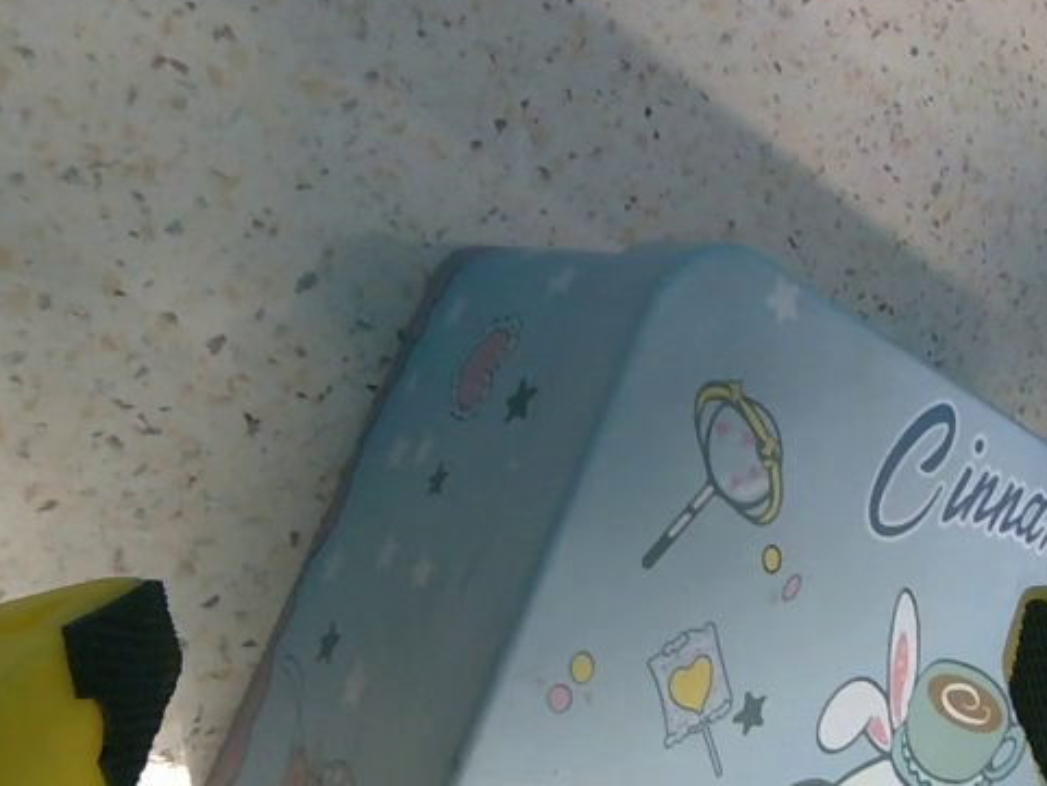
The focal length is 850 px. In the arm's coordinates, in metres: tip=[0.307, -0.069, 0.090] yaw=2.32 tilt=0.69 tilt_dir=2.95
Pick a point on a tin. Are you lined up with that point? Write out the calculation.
Tin: pixel (749, 578)
Spot straight below the gripper: (557, 607)
Error right in the image ≈ 0.029 m
Error up in the image ≈ -0.002 m
Image right, in the arm's axes = (cos(yaw), sin(yaw)) = (cos(2.32), sin(2.32)) = (-0.681, 0.732)
Image up, in the arm's axes = (-sin(yaw), cos(yaw)) = (-0.732, -0.681)
Move = error right × image right + error up × image up = 0.029 × (-0.681, 0.732) + (-0.002) × (-0.732, -0.681) = (-0.018, 0.023) m
New position = tip + move = (0.307, -0.069) + (-0.018, 0.023) = (0.289, -0.046) m
Distance to move = √((-0.018)² + 0.023²) = 0.029 m
Lined up (within 0.02 m)? 0.029 ≥ 0.02, so no
